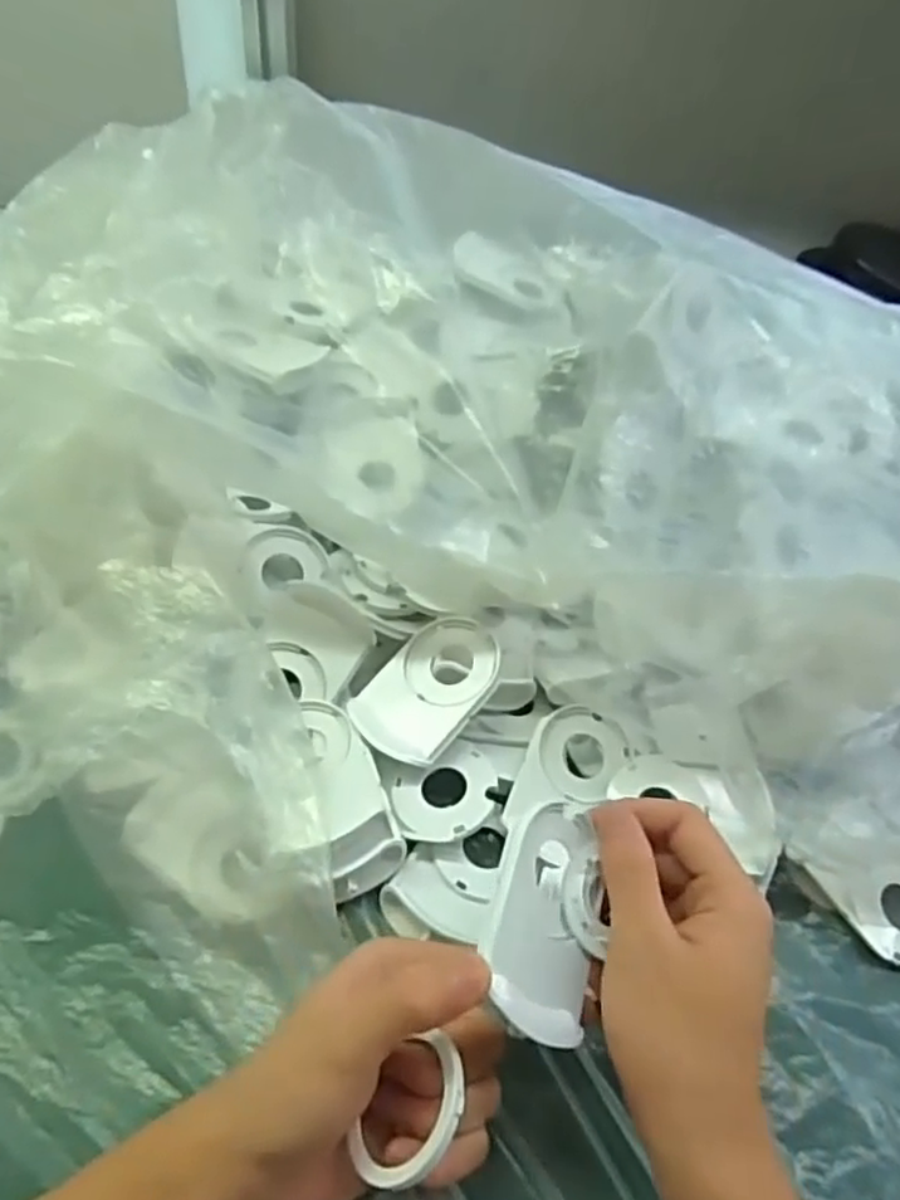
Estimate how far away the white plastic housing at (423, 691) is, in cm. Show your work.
Edges: (488, 631), (373, 748)
Physical size ≈ 8.6 cm
Size in pixels = √((488 - 373)² + (748 - 631)²) = 164 px
Focal length ≈ 830 px
Depth = focal length × physical size / size in pixels = 830 × 8.6 / 164 = 43.5 cm
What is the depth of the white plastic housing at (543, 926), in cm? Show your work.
Edges: (587, 807), (523, 1037)
Physical size ≈ 9.0 cm
Size in pixels = √((587 - 523)² + (1037 - 807)²) = 239 px
Depth = focal length × physical size / size in pixels = 830 × 9.0 / 239 = 31.3 cm
